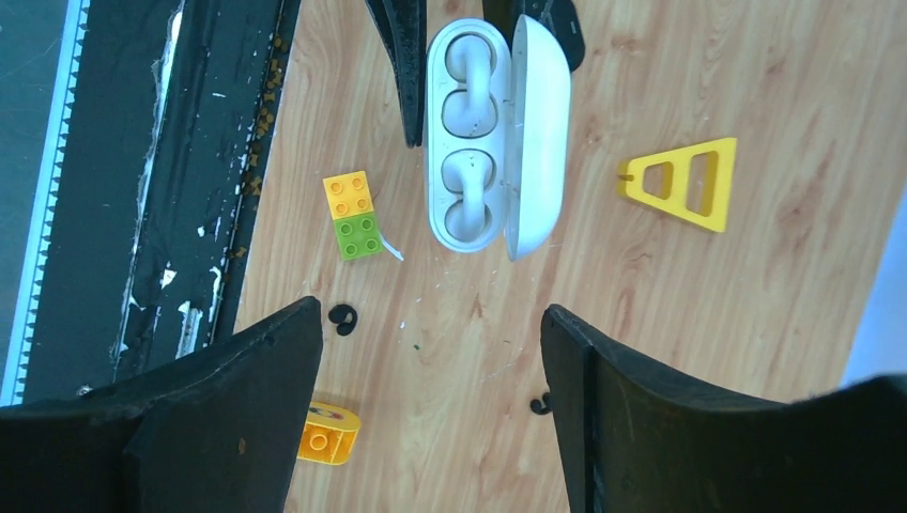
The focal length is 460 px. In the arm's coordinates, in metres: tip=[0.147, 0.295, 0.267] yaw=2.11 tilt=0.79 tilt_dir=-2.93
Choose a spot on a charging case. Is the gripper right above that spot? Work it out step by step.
Charging case: pixel (524, 144)
Where the gripper would land: (359, 242)
Gap right in the image: about 0.018 m
Gap up in the image: about 0.050 m
Image right, in the arm's axes = (cos(yaw), sin(yaw)) = (cos(2.11), sin(2.11)) = (-0.513, 0.858)
Image up, in the arm's axes = (-sin(yaw), cos(yaw)) = (-0.858, -0.513)
Move = gap right * image right + gap up * image up = 0.018 * (-0.513, 0.858) + 0.050 * (-0.858, -0.513) = (-0.052, -0.010) m
Target = tip + move = (0.147, 0.295) + (-0.052, -0.010) = (0.095, 0.285) m
Length of the move = sqrt((-0.052)^2 + (-0.010)^2) = 0.053 m
Lined up (within 0.02 m)? 0.053 >= 0.02, so no
